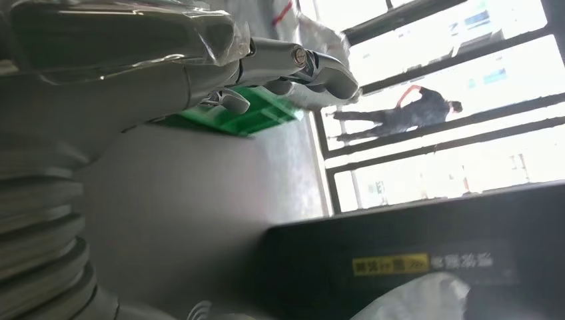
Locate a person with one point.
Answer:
[413, 113]

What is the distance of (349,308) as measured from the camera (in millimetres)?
322
